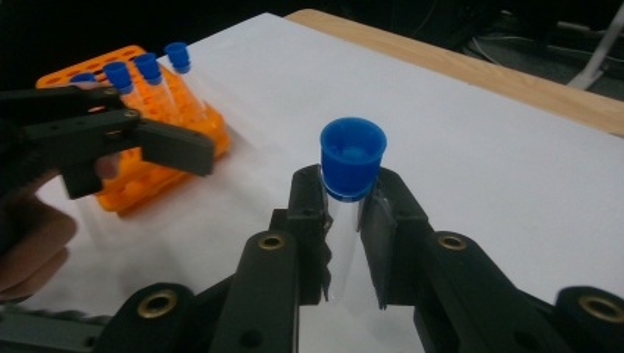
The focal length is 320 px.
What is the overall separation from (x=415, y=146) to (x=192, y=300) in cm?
28.3

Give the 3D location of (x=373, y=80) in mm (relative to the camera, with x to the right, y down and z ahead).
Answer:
(76, -119, 397)

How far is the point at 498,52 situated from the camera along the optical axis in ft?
5.335

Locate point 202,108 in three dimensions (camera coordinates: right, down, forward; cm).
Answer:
(-9.9, -6.2, 28.9)

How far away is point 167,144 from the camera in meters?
0.172

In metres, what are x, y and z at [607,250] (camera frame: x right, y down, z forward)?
(0.204, 0.052, 0.219)

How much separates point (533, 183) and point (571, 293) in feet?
0.816

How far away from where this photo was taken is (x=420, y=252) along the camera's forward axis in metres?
0.074

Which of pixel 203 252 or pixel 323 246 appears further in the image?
pixel 203 252

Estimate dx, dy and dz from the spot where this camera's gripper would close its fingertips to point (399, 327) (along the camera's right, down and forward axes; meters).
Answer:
(0.046, 0.088, 0.087)

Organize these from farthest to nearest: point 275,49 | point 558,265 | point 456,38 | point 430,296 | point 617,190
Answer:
1. point 456,38
2. point 275,49
3. point 617,190
4. point 558,265
5. point 430,296

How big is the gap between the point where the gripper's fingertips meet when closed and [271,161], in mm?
210

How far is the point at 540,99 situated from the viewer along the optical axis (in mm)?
373

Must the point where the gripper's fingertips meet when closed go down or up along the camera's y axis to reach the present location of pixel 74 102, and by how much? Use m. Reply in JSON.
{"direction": "up", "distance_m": 0.050}

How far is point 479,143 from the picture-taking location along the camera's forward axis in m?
0.304

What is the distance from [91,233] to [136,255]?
0.055 meters

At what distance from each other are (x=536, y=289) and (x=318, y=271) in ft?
0.650

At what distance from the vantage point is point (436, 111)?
1.127 ft

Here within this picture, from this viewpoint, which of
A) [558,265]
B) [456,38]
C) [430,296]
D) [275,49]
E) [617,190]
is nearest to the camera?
[430,296]

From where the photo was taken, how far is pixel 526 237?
232mm

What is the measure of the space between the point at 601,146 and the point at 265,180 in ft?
1.000

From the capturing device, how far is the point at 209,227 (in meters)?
0.267

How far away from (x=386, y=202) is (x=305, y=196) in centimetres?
2.1

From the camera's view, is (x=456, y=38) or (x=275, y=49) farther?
(x=456, y=38)

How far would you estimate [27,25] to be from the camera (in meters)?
0.644

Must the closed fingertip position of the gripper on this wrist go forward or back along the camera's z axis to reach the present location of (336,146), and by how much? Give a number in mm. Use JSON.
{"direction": "back", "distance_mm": 32}
